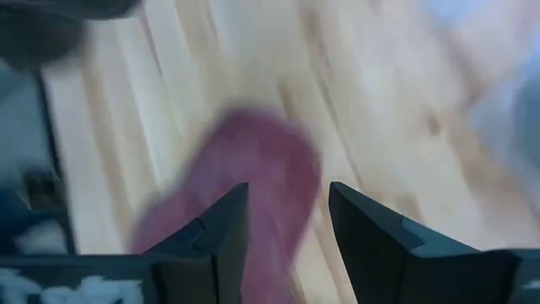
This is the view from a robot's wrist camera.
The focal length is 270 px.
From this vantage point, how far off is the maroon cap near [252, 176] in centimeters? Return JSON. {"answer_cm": 28.2}
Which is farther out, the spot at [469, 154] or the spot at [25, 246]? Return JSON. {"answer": "spot at [25, 246]"}
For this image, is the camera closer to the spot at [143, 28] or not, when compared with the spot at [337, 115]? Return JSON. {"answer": false}
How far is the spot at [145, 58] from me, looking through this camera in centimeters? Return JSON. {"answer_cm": 36.2}
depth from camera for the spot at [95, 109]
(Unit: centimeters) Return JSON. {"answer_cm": 37.7}
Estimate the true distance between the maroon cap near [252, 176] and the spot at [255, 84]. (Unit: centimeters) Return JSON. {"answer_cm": 10.7}
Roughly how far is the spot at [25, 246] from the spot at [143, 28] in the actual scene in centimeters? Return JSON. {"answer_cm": 33.7}
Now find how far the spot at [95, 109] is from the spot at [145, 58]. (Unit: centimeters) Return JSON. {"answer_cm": 10.1}
